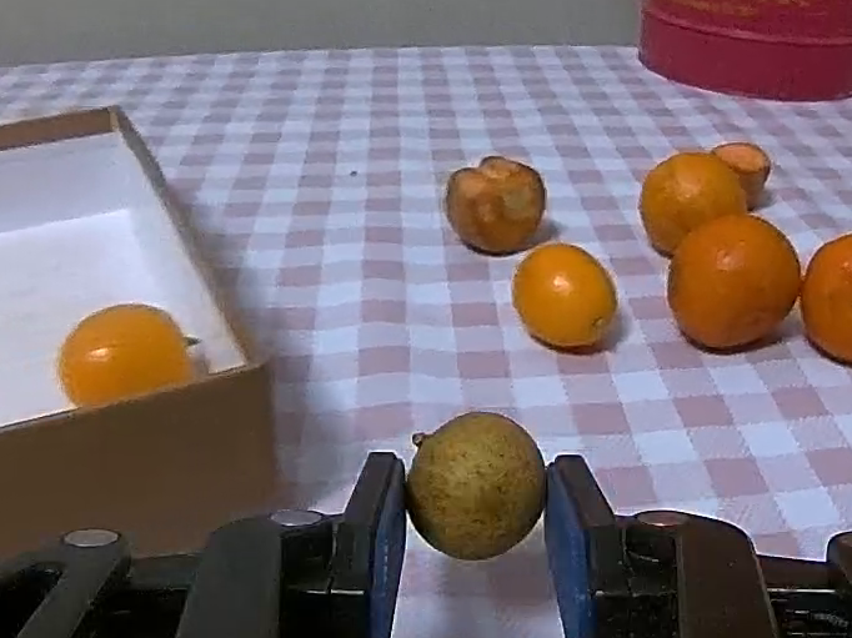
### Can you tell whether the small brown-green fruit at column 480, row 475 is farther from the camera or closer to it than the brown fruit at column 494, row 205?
Closer.

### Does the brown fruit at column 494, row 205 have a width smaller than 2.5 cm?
No.

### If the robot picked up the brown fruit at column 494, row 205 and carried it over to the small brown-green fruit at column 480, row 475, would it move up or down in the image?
Down.

